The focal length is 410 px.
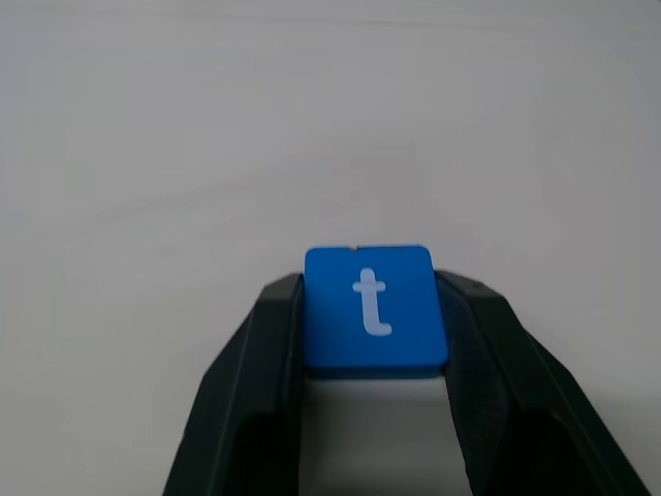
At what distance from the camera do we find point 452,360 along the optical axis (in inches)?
3.17

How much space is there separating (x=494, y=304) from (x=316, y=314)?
37 mm

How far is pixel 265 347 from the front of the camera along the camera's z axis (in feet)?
0.218

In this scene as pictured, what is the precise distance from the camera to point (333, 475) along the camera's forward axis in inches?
3.27

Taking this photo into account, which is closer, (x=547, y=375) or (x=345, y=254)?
(x=547, y=375)

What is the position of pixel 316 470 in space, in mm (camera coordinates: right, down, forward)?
(-2, 46, 84)

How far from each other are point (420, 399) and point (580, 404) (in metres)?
0.041

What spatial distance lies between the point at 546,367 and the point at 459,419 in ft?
0.069

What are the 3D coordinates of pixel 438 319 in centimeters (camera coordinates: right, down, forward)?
(2.4, 1.6, 8.8)

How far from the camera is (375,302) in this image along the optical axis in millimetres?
91

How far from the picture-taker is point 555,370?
64 mm

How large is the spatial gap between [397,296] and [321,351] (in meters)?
0.021

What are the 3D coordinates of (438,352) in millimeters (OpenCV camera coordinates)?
(23, 22, 83)

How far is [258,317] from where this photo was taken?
7.3cm

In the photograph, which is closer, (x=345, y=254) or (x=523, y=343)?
(x=523, y=343)

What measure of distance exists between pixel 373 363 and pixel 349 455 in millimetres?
22

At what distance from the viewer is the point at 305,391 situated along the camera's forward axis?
0.097m

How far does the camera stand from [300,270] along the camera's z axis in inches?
4.79

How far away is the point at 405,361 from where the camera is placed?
0.083 metres
